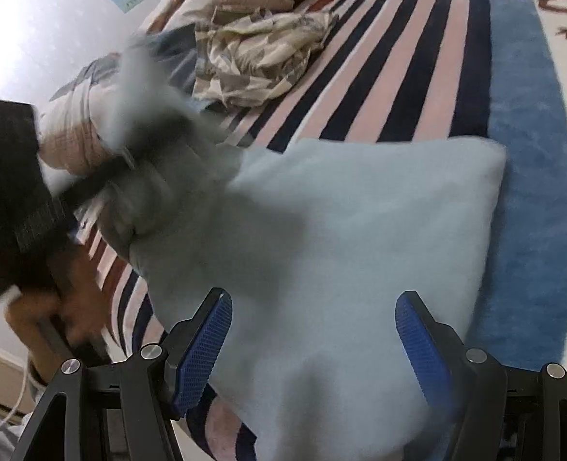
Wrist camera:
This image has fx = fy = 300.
- Which sits closer to the camera, the spot at pixel (520,225) or the crumpled patterned cloth seen at (260,58), in this frame?
- the spot at pixel (520,225)
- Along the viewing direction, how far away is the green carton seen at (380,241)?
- not in this picture
- Find a striped bed cover. Give the pixel, then the depth in m.
- (414,34), 0.30 metres
